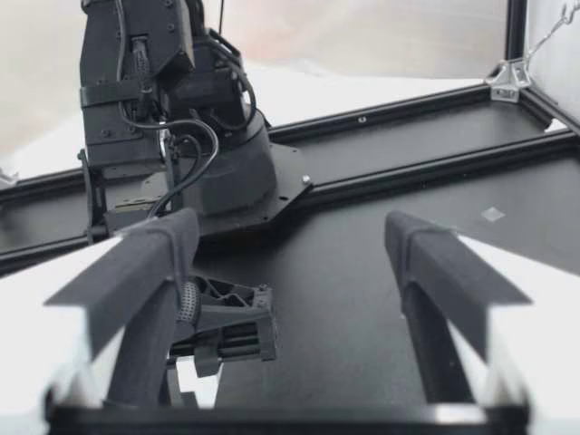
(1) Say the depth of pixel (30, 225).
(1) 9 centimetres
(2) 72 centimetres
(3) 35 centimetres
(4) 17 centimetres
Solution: 2
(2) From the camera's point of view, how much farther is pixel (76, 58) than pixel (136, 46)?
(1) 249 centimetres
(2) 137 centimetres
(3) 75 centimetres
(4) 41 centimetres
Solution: 4
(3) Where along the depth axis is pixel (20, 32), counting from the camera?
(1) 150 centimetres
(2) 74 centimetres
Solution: 2
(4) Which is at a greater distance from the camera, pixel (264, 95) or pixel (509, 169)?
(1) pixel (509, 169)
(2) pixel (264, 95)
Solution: 2
